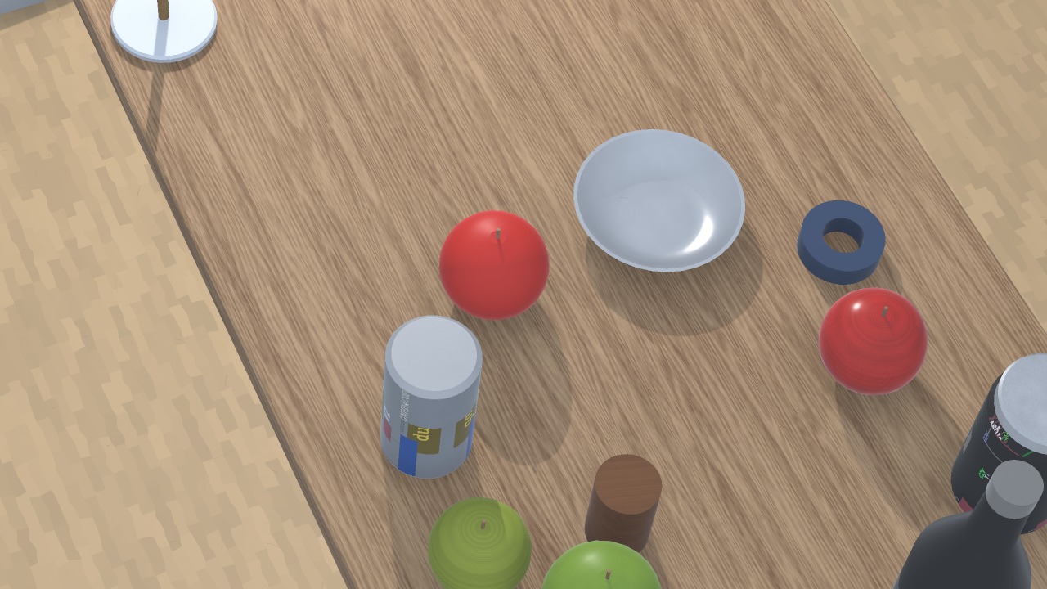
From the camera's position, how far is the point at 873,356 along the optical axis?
1.711 m

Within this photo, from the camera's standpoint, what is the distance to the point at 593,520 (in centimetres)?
165.5

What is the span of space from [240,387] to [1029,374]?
53.19 inches

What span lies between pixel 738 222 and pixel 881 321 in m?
0.153

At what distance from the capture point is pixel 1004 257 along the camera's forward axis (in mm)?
2983

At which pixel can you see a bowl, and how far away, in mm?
[659,200], 1840 mm

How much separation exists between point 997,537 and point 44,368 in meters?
1.611

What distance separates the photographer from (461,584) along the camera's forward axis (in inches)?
63.45

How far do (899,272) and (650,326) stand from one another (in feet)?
0.661

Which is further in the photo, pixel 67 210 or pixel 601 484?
pixel 67 210

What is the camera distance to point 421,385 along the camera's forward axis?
160.0cm

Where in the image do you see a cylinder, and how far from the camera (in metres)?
(623, 501), 1.625 metres

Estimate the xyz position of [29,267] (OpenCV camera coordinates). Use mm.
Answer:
(-592, -33, 2863)

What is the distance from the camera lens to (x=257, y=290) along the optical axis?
1.773 m

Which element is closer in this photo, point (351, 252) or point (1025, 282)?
point (351, 252)

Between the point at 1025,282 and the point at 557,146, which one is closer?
the point at 557,146

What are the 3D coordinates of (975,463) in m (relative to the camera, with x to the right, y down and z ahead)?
(0.316, 0.118, 1.670)

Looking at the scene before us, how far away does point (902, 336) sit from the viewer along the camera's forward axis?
1714mm

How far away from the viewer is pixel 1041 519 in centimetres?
169.6
